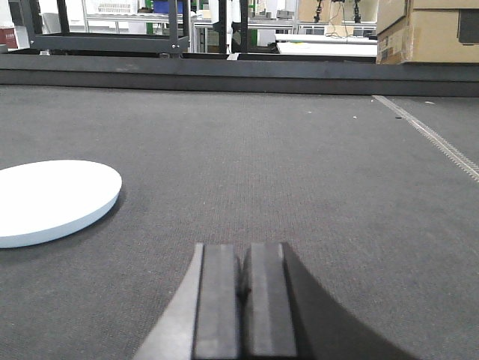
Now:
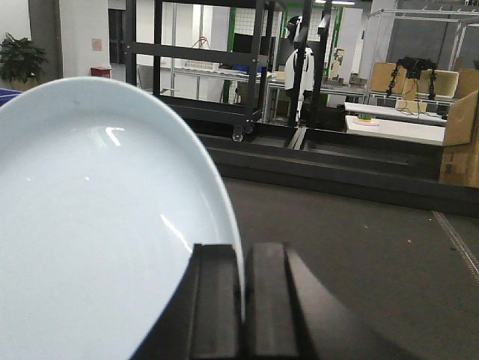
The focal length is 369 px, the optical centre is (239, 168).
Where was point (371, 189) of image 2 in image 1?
[311, 81]
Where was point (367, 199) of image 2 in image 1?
[308, 93]
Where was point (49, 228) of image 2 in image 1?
out of view
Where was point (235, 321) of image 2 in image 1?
on the gripper
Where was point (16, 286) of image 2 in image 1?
out of view
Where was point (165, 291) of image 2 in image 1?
out of view
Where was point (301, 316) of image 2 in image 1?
on the gripper
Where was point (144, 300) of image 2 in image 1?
out of view
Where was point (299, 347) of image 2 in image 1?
on the gripper
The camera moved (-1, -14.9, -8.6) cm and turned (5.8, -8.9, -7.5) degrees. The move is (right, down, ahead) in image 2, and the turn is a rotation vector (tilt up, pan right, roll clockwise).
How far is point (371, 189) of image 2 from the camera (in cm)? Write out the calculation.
In image 1: (311, 81)
Lens distortion: small
Corrected for the turn = (311, 81) rotated by (-5.8, 8.9, 7.5) degrees = (380, 131)
Disparity in y = 131 - 189 = -58 px
Pixels from centre = 131 - 168 = -37 px
Depth = (focal length * move down - pixels from centre * move ahead) / disparity = (369 * (-14.9) - (-37) * (-8.6)) / (-58) = (-5498.1 - 318.2) / (-58) = -5816.3 / (-58) = 100.3 cm
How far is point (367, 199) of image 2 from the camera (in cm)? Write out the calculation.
In image 1: (308, 93)
Lens distortion: small
Corrected for the turn = (308, 93) rotated by (-5.8, 8.9, 7.5) degrees = (375, 142)
Disparity in y = 142 - 199 = -57 px
Pixels from centre = 142 - 168 = -26 px
Depth = (focal length * move down - pixels from centre * move ahead) / disparity = (369 * (-14.9) - (-26) * (-8.6)) / (-57) = (-5498.1 - 223.6) / (-57) = -5721.7 / (-57) = 100.4 cm
